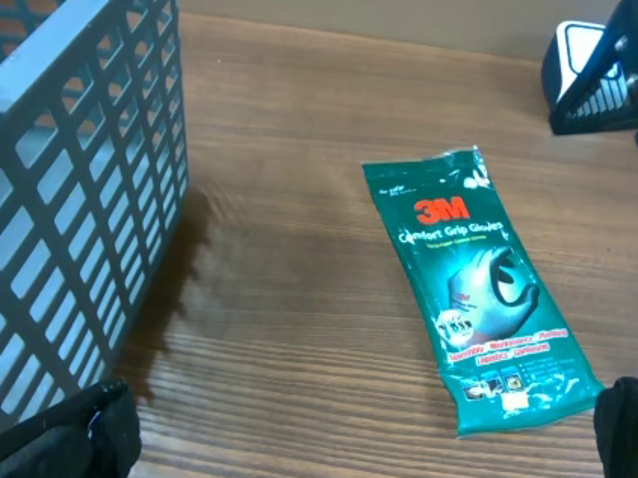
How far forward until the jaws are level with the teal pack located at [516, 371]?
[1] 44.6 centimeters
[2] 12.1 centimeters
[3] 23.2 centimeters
[3] 23.2 centimeters
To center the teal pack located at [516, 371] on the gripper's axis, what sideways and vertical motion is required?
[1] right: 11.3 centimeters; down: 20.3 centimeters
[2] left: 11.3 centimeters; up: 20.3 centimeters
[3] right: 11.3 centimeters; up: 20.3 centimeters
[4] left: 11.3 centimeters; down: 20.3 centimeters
[1] right: 11.3 centimeters; down: 20.3 centimeters
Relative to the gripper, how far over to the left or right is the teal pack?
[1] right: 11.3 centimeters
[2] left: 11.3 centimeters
[1] right: 11.3 centimeters
